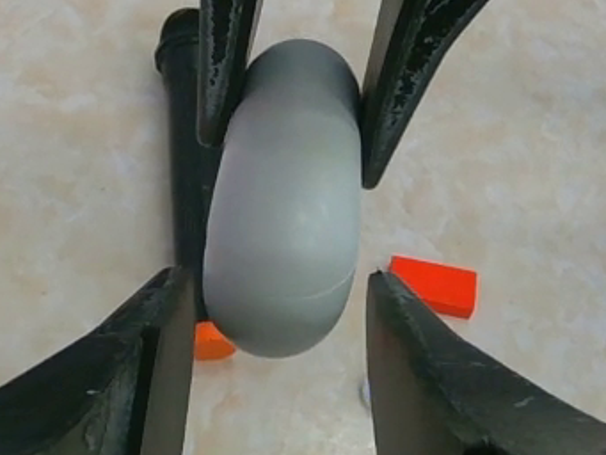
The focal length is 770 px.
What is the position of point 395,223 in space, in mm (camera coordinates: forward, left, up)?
(484, -57, 3)

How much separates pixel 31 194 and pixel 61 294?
0.251 feet

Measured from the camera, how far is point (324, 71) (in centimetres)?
13.5

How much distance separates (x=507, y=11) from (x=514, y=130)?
0.12 m

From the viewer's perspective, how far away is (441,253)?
47.4 cm

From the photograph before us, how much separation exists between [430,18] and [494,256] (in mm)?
377

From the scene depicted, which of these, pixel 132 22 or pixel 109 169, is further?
pixel 132 22

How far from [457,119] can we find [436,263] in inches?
5.05

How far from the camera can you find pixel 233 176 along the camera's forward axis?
0.12 metres

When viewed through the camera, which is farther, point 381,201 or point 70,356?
point 381,201

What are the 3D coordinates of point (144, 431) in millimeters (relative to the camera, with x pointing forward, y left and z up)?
(94, 19, -25)

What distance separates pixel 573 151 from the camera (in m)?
0.52

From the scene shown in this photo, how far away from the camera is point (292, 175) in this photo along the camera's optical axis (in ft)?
0.39

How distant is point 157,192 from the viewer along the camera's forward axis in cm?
48.5

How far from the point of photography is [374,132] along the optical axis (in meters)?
0.14

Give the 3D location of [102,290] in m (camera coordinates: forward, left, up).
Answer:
(0.446, 0.118, -0.036)

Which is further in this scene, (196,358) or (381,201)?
(381,201)

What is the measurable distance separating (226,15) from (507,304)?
37.4 cm

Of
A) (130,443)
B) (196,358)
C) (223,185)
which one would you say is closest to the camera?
(130,443)

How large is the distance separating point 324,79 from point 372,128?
12mm

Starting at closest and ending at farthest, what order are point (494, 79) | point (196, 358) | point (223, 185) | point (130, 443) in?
point (130, 443)
point (223, 185)
point (196, 358)
point (494, 79)

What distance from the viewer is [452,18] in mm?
114

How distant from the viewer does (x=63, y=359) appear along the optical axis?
98mm
